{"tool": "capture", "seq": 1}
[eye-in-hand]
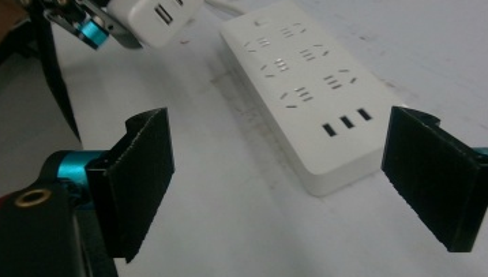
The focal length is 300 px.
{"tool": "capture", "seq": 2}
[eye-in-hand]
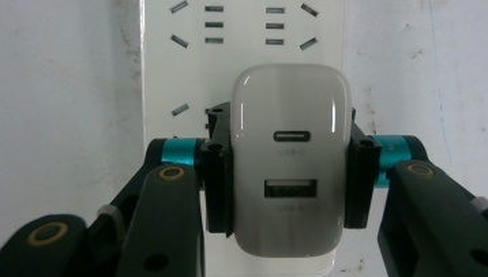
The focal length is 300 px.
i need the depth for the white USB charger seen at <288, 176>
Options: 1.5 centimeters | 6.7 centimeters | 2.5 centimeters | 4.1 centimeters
6.7 centimeters
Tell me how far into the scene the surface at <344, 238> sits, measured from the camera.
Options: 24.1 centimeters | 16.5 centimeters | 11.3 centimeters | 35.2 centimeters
16.5 centimeters
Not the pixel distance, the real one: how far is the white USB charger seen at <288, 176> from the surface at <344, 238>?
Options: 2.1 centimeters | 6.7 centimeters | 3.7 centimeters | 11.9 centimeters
11.9 centimeters
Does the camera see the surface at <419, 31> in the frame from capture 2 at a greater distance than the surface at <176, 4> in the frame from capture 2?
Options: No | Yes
Yes
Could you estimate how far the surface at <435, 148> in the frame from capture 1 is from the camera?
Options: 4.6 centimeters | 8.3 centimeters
8.3 centimeters
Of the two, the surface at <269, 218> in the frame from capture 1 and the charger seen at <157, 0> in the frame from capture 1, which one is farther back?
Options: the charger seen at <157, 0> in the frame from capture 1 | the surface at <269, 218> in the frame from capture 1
the surface at <269, 218> in the frame from capture 1
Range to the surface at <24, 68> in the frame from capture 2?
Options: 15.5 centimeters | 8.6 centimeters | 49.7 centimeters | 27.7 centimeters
15.5 centimeters
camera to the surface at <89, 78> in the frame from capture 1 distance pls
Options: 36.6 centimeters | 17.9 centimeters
36.6 centimeters
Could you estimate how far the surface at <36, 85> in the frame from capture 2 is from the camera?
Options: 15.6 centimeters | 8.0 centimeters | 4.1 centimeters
15.6 centimeters
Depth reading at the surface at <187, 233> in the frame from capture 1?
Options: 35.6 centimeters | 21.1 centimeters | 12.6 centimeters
21.1 centimeters
